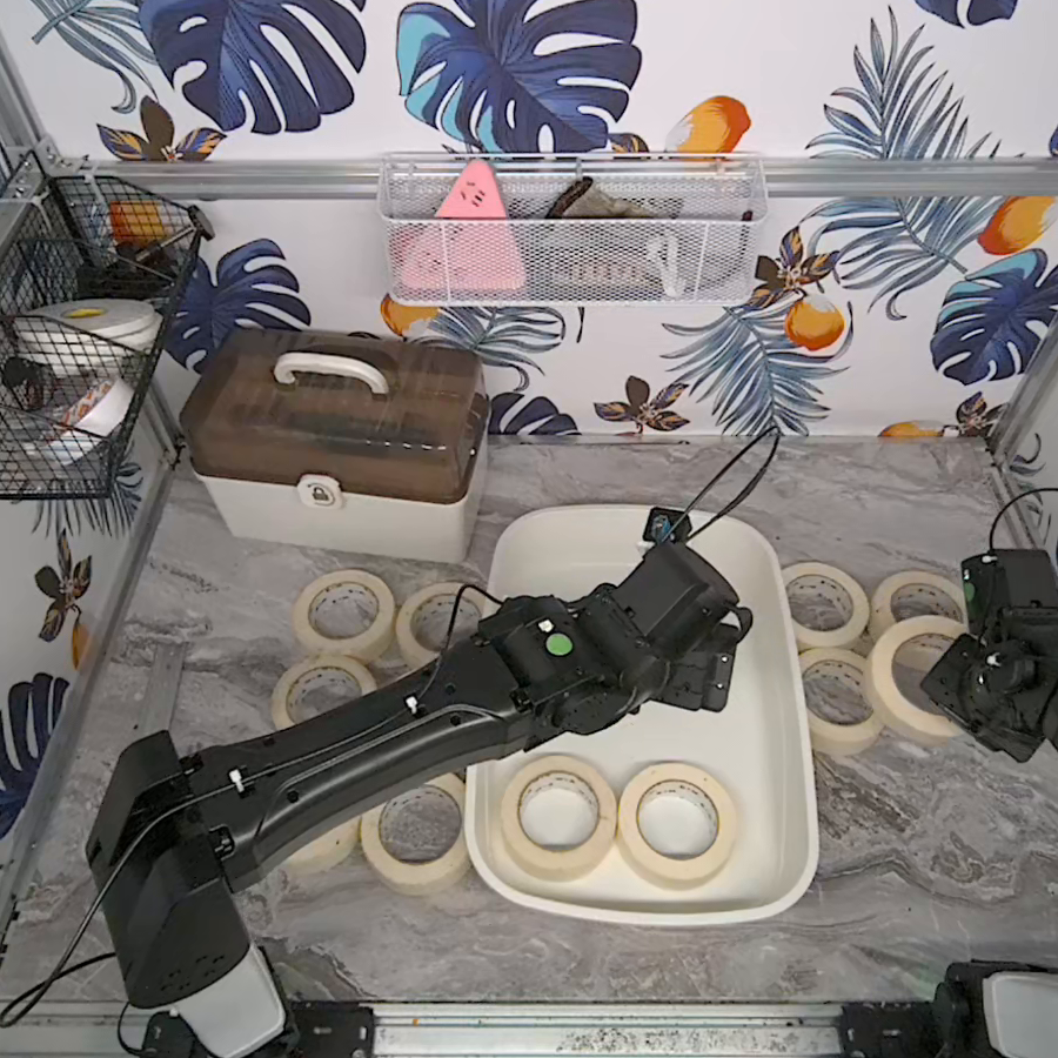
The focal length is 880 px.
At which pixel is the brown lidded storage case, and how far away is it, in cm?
(375, 448), 100.9 cm
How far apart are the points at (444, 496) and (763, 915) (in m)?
0.534
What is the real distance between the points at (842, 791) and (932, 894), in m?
0.122
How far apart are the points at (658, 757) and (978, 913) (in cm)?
33.4
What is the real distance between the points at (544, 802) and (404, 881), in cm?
15.9
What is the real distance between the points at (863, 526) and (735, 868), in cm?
50.1
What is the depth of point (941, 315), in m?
1.108
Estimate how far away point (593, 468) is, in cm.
121.2
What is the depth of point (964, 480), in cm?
118.8
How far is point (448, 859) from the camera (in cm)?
83.8
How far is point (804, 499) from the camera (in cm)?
117.2
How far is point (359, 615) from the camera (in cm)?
104.9
